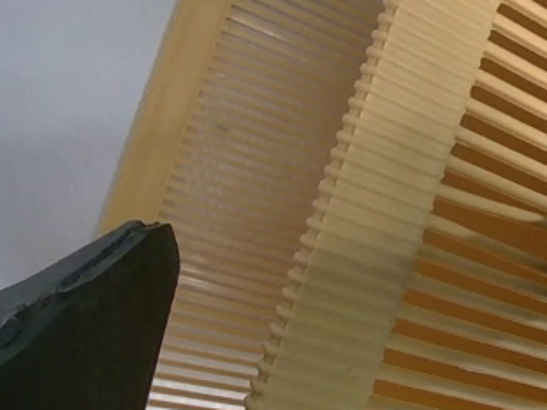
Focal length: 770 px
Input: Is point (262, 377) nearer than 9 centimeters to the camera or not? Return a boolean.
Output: false
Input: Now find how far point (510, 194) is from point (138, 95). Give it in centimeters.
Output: Just about 22.3 centimeters.
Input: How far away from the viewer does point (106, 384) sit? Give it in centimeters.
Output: It's about 12.1 centimeters away.
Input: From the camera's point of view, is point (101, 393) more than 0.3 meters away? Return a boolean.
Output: false
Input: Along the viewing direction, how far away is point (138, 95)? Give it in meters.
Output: Point (138, 95) sits about 0.335 meters away.
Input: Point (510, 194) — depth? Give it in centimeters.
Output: The depth is 14.1 centimeters.
